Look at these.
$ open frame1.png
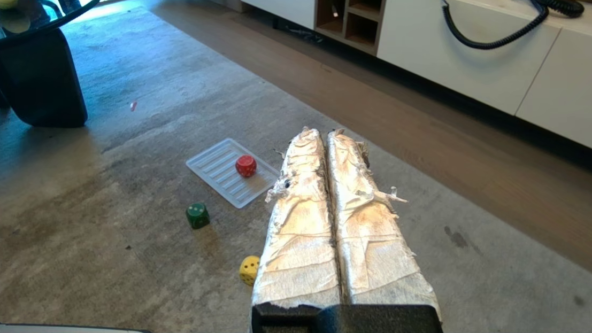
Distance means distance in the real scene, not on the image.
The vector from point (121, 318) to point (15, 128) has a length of thirty-six inches.
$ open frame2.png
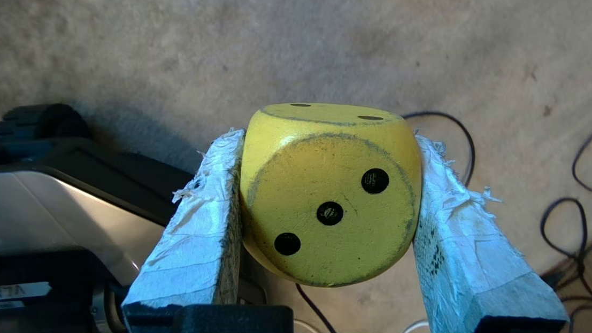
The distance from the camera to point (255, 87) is twenty-one inches.
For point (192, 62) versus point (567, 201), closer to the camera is point (192, 62).
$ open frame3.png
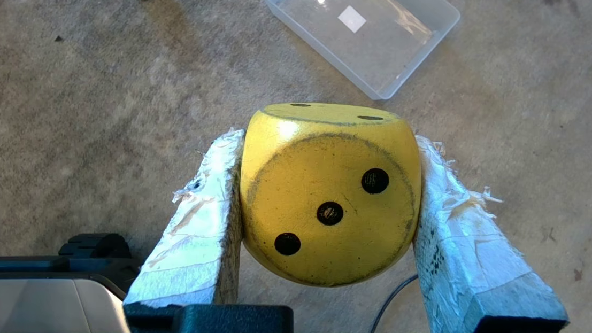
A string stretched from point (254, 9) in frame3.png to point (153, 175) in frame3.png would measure thirteen inches.
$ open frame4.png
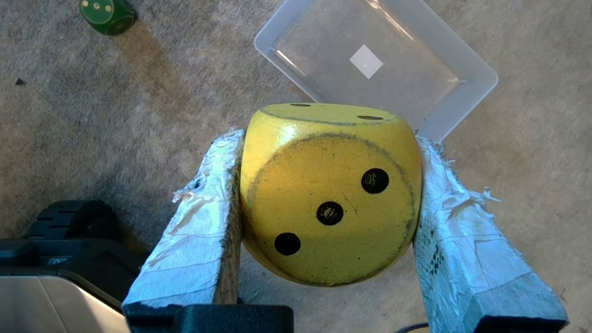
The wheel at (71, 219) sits eighteen inches from the camera.
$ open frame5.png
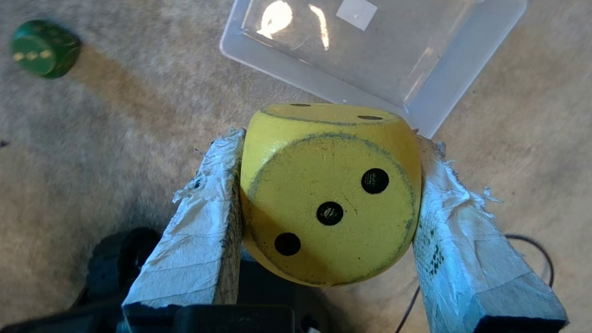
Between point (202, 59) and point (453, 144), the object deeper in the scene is point (453, 144).
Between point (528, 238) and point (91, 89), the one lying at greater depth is point (528, 238).
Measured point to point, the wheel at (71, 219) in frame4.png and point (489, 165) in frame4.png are twenty-four inches apart.
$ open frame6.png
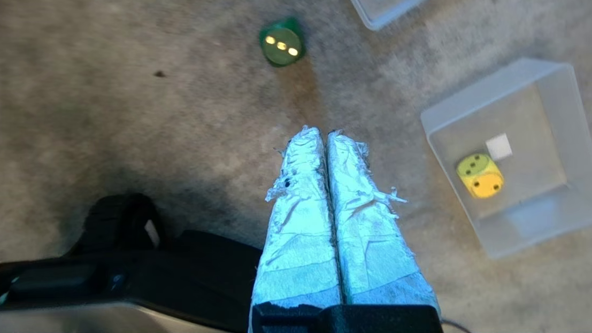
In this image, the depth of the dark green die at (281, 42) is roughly sixteen inches.
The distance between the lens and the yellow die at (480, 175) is nineteen inches.
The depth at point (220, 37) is eighteen inches.
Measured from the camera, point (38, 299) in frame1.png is thirty inches away.
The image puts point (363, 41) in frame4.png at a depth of nineteen inches.
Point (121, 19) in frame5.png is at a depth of sixteen inches.
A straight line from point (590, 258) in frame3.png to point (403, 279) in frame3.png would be thirteen inches long.
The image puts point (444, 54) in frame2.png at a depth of twenty-one inches.
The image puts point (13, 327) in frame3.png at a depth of fourteen inches.
